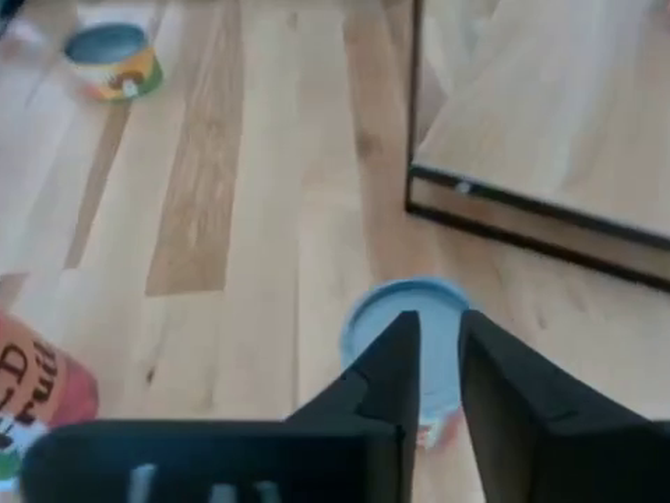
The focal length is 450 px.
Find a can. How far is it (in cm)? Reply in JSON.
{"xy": [109, 53], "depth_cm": 35.8}
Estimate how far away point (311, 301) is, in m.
0.262
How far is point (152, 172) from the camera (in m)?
0.325
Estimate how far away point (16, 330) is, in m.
0.180
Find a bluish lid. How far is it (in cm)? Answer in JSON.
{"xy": [429, 295], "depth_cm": 20.2}
